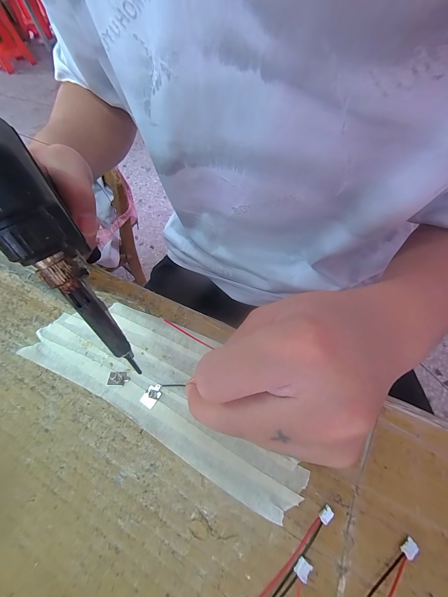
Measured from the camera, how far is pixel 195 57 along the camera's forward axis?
6.65 inches

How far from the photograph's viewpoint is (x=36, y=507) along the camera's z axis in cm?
13.2

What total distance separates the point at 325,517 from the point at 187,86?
288 millimetres

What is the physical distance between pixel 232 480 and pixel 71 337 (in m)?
0.15

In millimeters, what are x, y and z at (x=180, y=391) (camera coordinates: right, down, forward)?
(-28, 60, 158)

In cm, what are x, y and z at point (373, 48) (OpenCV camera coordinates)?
(7.9, -13.3, 13.0)

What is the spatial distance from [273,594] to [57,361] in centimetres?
17.7

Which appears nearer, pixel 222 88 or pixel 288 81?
pixel 288 81

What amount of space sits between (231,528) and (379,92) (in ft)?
0.83

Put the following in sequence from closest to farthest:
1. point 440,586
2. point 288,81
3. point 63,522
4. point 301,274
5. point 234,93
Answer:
point 440,586
point 63,522
point 288,81
point 234,93
point 301,274

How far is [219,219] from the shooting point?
0.30 meters

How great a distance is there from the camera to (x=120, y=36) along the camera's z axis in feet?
0.60

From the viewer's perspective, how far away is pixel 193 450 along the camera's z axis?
141 mm

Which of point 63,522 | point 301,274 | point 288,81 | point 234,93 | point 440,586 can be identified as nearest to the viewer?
point 440,586

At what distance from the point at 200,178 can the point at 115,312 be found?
0.547 ft

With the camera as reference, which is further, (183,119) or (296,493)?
(183,119)

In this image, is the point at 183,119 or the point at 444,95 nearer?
the point at 444,95

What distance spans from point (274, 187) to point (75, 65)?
9.79 inches

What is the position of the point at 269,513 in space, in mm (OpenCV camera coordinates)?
(23, 109, 125)

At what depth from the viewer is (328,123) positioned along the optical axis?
0.553ft

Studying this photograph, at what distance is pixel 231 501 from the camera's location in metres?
0.13

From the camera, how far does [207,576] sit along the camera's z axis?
0.378 ft

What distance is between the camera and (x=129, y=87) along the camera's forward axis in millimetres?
210
